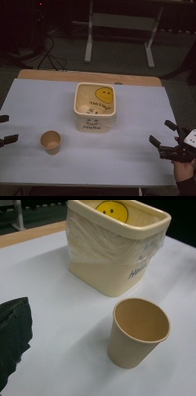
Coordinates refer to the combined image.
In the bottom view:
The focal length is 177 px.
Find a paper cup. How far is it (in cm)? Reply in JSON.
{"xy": [138, 331], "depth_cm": 27.4}
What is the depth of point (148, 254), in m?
0.34
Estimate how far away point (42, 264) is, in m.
0.40
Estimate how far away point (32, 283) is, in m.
0.35
